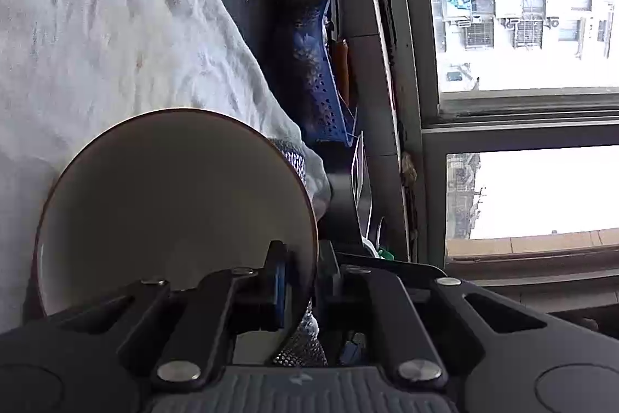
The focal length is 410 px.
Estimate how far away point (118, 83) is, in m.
0.194
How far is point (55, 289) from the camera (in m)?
0.128
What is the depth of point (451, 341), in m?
0.075
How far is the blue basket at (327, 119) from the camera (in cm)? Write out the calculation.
Actual span ≈ 15.3 cm
Opposite edges: (315, 6), (331, 141)
Span in pixels = √((331 - 315)² + (141 - 6)²) = 136 px
Distance from the camera = focal length × actual span / span in pixels = 410 × 15.3 / 136 = 46.1 cm
